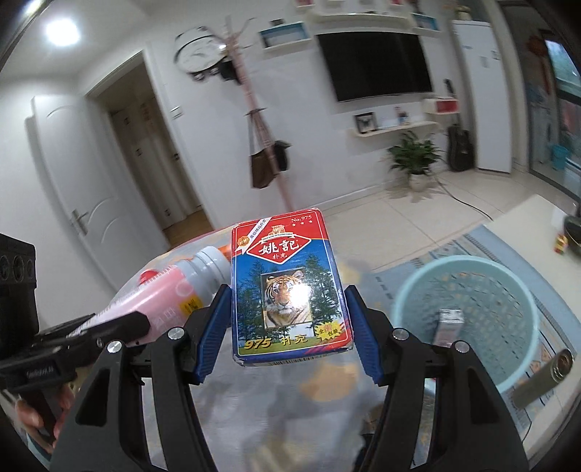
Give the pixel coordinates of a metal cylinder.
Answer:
[540,377]

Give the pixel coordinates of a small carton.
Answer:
(449,327)

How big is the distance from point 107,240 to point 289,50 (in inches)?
81.62

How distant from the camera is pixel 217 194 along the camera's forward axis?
183.8cm

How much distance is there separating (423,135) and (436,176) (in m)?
0.457

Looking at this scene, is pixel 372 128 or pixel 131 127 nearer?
pixel 372 128

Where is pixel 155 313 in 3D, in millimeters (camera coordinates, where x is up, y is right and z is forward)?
(-53, -91, 125)

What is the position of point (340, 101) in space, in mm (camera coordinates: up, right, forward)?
(1075, 405, 1529)

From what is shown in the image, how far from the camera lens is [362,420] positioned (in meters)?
0.158

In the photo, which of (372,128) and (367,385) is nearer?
(367,385)

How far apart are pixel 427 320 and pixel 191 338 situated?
48.3 centimetres

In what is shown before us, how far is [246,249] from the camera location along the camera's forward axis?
131 mm

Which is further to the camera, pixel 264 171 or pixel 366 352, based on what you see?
pixel 264 171

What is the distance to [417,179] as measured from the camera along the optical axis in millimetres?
1706

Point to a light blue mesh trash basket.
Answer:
[468,319]

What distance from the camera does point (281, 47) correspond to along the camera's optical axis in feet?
4.173

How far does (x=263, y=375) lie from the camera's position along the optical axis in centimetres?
20.6

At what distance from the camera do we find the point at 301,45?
1.294 meters

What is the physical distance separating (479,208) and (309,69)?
1761 millimetres

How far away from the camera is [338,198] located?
199.3 centimetres
